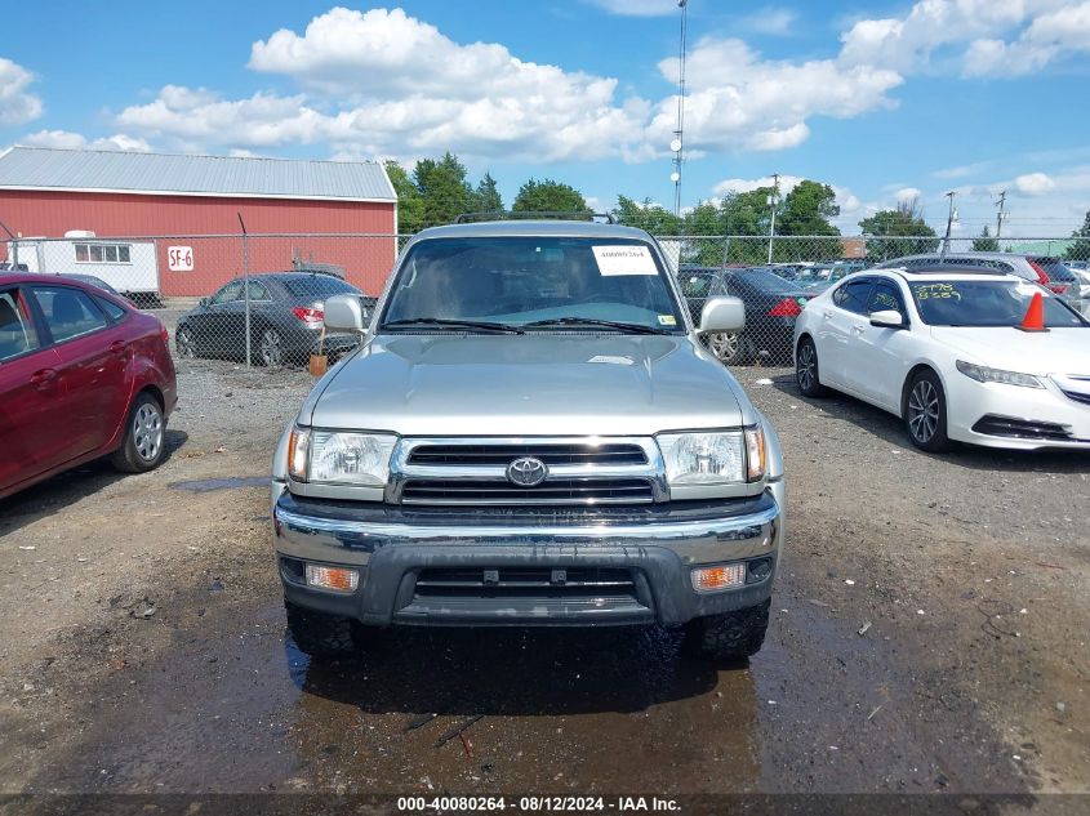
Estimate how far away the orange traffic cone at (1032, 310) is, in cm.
779.3
